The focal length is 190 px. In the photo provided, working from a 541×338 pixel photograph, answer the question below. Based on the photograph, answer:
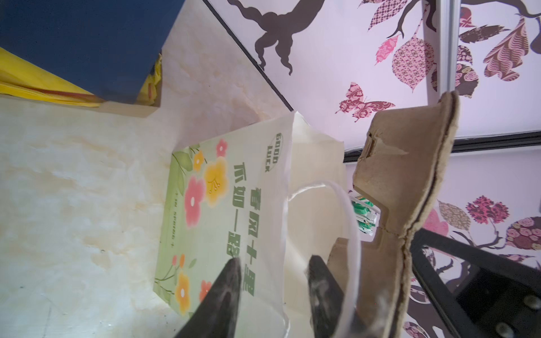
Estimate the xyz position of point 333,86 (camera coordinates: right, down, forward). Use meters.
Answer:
(0.193, -0.226, 0.614)

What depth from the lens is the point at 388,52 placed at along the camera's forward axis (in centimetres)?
48.7

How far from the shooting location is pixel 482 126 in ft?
1.972

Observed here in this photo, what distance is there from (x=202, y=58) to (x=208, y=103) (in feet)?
0.297

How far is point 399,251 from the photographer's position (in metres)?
0.122

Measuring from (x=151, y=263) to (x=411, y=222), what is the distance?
0.347 m

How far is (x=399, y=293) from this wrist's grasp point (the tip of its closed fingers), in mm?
80

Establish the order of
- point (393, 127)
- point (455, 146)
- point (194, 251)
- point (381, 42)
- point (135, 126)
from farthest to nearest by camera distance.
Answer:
point (455, 146) > point (381, 42) > point (135, 126) > point (194, 251) > point (393, 127)

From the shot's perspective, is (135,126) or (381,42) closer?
(135,126)

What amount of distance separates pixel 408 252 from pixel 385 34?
50.7 centimetres

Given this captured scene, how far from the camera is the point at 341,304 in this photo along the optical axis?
6.4cm

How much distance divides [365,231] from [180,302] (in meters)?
0.499

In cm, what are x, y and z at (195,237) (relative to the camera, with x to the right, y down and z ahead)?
(-9.5, 8.6, 23.0)

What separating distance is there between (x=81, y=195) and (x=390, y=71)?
0.700 meters

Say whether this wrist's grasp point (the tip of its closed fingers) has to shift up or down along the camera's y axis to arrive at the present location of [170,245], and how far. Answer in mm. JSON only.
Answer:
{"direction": "down", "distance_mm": 65}

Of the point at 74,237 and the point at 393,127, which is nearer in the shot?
the point at 393,127

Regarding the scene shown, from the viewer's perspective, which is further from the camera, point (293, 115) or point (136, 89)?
point (136, 89)

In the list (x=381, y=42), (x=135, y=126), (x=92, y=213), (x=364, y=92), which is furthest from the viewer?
(x=364, y=92)

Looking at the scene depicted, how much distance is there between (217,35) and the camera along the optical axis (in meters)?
0.435

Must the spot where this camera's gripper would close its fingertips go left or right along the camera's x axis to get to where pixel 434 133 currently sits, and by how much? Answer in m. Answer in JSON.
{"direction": "right", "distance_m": 0.104}

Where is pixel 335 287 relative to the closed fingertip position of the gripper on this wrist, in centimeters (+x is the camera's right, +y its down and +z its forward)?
(2.4, -0.6, -2.3)

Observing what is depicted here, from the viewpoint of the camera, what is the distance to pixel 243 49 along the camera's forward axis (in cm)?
52.4

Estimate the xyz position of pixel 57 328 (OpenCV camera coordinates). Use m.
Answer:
(-0.247, 0.179, 0.217)

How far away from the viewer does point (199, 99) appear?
38.4 centimetres

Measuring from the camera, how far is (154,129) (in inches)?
12.38

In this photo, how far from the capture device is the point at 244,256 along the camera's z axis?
155 millimetres

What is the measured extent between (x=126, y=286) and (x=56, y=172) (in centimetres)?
16.7
